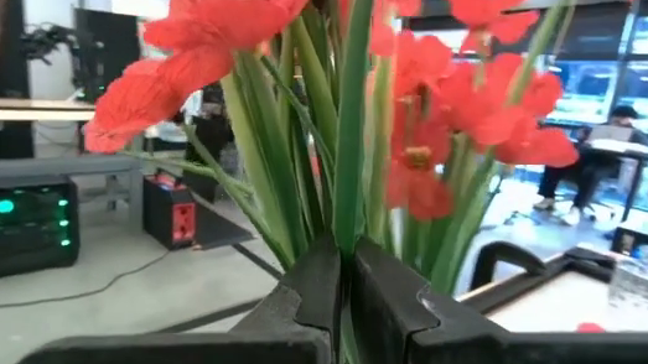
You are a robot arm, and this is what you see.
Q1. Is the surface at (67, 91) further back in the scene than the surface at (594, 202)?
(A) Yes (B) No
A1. B

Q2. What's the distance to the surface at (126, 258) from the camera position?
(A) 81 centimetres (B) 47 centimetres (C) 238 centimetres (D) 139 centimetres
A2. C

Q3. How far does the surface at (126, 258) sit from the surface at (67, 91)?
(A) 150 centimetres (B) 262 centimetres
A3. A

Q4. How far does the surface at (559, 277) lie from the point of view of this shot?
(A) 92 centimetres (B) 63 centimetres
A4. B

